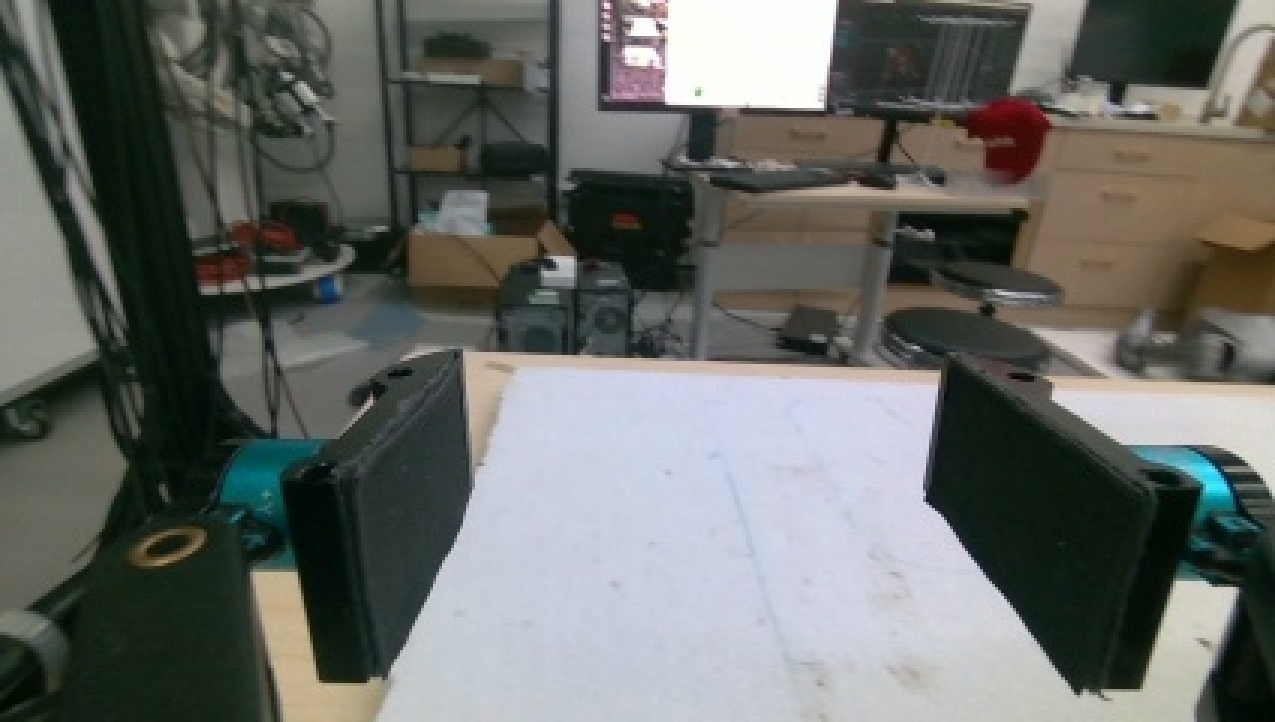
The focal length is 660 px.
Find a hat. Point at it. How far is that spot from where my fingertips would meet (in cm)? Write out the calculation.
Where the fingertips would meet: at (693, 403), depth ≈ 11.4 cm
Hat: at (1011, 124), depth ≈ 161.7 cm
Ahead = object depth - fingertip depth = 161.7 - 11.4 = 150.3 cm
Right of the fingertips ≈ 92.4 cm
Down from the fingertips ≈ -59.6 cm
Straight-line distance = √(ahead² + right² + down²) = √(150.3² + 92.4² + (-59.6)²) = 186.2 cm
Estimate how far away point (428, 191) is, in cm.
323.0
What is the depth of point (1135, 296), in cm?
288.7
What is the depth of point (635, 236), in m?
3.011
